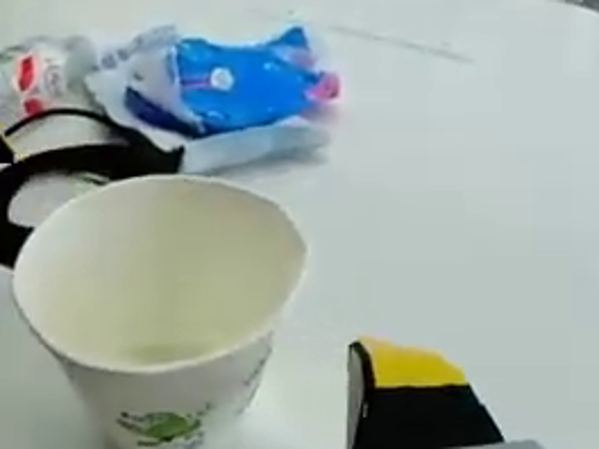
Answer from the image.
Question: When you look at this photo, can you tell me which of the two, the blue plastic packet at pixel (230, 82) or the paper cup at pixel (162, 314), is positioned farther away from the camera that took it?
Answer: The blue plastic packet.

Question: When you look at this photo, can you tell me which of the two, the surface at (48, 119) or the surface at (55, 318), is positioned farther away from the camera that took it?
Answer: The surface at (48, 119).

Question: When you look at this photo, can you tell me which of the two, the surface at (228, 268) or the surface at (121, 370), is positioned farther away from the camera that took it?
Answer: The surface at (228, 268).

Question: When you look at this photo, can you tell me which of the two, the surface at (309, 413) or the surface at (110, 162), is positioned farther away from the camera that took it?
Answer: The surface at (110, 162).

